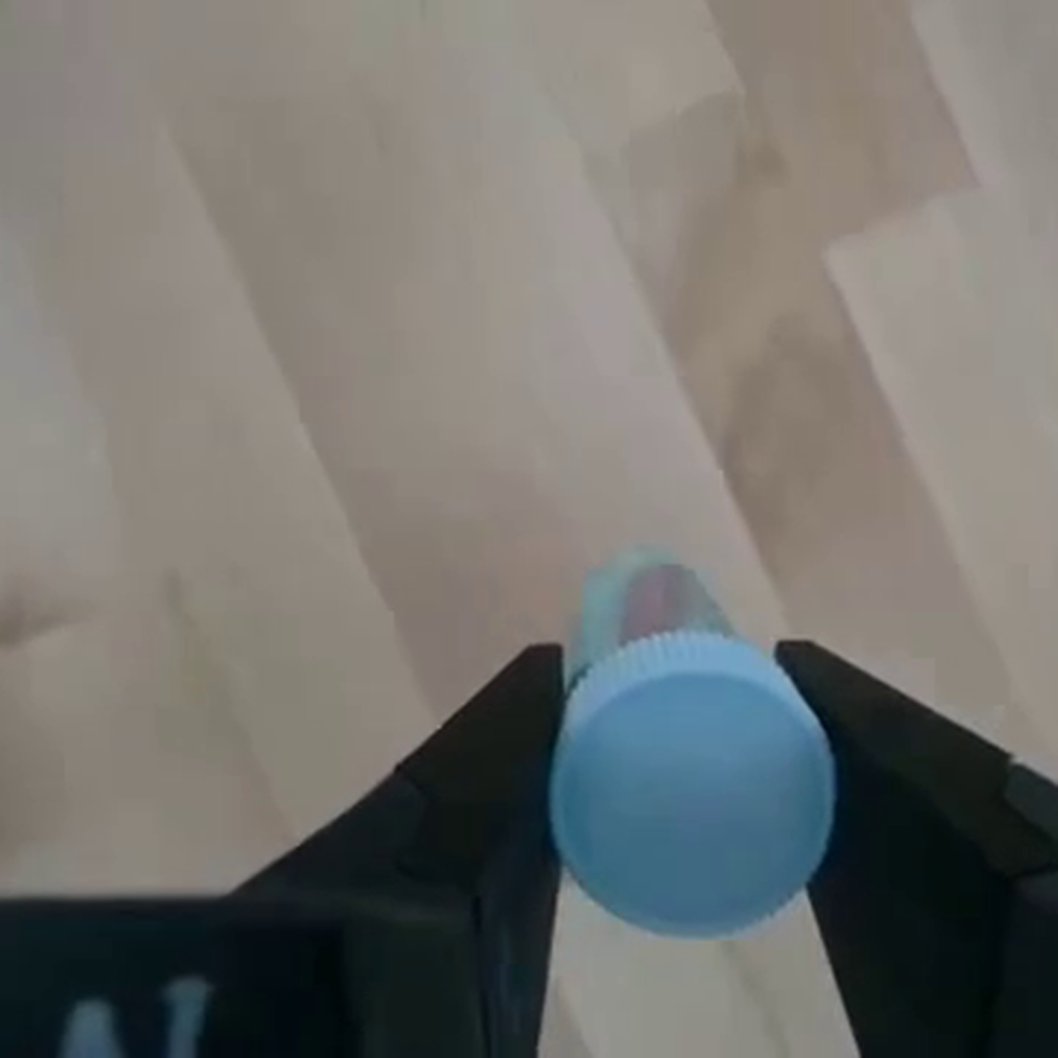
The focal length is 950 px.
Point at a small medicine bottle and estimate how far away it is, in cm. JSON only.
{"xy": [686, 771], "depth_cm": 8.4}
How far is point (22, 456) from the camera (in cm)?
24.1
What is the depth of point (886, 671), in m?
0.248
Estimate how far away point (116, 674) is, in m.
0.242
